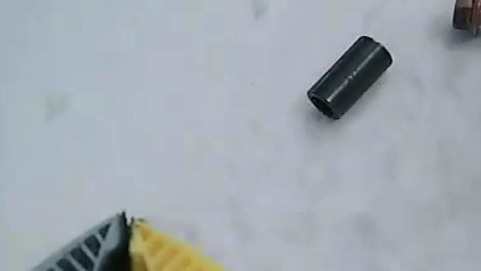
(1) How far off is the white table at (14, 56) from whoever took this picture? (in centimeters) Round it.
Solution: 44
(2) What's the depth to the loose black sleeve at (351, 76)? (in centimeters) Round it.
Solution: 25
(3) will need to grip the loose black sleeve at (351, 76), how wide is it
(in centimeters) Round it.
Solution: 2
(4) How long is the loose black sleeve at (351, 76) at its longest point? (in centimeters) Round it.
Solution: 4
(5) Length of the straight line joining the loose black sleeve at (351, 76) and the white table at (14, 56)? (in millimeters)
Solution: 281
